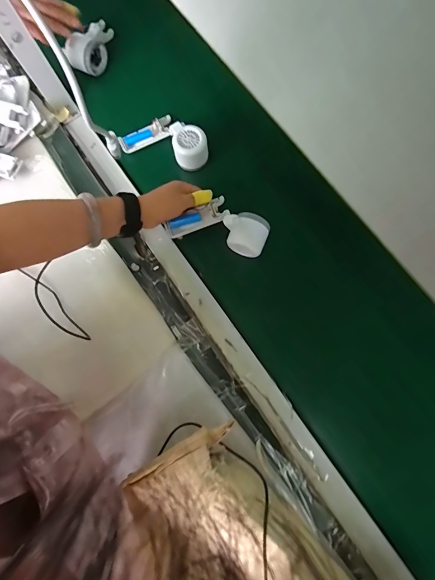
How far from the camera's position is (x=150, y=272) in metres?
0.565

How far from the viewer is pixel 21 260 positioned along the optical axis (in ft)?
1.377

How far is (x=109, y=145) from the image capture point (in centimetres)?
25.0

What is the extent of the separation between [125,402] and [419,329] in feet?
1.958

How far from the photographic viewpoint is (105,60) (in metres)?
0.637

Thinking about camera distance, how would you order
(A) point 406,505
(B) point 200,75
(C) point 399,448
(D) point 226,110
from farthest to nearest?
1. (D) point 226,110
2. (B) point 200,75
3. (C) point 399,448
4. (A) point 406,505

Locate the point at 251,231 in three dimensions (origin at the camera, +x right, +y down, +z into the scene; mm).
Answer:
(55, -94, 536)

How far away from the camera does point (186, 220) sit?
54.0 cm

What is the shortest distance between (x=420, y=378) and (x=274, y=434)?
343 mm

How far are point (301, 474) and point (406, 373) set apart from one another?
1.089ft

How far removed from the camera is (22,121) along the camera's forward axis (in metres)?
0.591

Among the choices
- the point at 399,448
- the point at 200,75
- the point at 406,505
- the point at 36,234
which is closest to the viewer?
the point at 36,234

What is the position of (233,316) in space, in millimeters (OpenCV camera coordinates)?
(30, 51, 638)

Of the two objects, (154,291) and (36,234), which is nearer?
(36,234)

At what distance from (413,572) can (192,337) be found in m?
0.428

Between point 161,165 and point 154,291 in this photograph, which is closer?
point 154,291

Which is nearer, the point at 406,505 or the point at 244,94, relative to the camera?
the point at 406,505

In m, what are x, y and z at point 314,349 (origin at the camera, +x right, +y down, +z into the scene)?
(0.232, 0.142, 0.801)

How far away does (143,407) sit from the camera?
0.523m

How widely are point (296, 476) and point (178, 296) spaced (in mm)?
324

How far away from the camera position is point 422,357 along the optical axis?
2.187ft

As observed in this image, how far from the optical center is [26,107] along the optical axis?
0.587m

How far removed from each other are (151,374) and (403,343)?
0.526m
